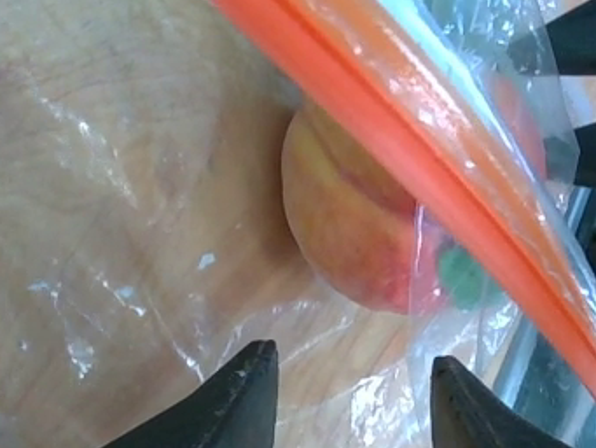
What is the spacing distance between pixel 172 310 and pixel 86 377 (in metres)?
0.028

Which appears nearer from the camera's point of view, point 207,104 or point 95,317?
point 95,317

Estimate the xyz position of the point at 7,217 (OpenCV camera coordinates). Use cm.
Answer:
(-5.8, -0.1, 14.3)

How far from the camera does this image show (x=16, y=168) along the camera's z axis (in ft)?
0.479

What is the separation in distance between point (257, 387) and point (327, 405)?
91mm

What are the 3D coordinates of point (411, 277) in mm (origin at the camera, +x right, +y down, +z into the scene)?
(29, 14, 173)

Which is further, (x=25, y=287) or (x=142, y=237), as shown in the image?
(x=142, y=237)

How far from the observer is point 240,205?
19.3cm

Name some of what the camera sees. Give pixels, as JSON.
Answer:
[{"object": "orange zip strip", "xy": [360, 46]}]

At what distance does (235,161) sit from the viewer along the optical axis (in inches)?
7.62

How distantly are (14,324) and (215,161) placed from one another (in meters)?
0.070

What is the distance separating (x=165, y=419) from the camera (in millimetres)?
101

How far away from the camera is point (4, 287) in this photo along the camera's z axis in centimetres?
14.0

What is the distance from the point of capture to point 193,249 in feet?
0.582

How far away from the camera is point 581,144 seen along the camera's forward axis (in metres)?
0.201

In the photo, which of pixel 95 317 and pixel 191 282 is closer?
pixel 95 317

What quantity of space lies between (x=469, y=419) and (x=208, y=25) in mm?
136

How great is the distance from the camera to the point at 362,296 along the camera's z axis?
0.597 ft
